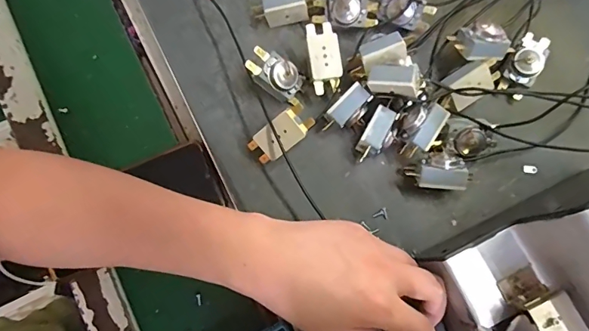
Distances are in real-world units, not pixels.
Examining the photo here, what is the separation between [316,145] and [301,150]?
14mm

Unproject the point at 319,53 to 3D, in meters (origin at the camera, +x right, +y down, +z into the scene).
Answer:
(0.021, -0.097, 0.363)

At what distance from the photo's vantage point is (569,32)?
0.399 m

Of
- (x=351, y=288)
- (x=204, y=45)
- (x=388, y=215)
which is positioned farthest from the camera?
(x=204, y=45)

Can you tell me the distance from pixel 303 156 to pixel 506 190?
0.181 meters

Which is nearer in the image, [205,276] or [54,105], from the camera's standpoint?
[205,276]

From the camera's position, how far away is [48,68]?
1.359 feet

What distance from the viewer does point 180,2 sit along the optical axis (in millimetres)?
411

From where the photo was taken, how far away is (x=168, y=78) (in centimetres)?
41.7

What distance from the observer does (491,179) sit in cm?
37.3

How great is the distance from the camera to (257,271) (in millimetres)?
268

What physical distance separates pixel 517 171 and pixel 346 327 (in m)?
0.218

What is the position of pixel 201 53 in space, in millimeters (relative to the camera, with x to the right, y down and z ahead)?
(-89, -107, 401)

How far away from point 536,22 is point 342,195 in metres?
0.245

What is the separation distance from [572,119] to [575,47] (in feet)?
0.235

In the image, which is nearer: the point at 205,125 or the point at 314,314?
the point at 314,314

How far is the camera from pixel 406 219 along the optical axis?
1.198 feet

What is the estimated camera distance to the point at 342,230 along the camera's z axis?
0.963ft

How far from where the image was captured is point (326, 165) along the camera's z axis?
0.376m

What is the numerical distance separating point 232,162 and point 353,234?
13.8 cm

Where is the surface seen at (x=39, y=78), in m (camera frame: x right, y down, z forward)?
(-0.252, -0.086, 0.416)

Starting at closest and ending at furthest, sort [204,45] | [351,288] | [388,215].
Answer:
[351,288] < [388,215] < [204,45]

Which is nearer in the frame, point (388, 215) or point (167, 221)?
point (167, 221)
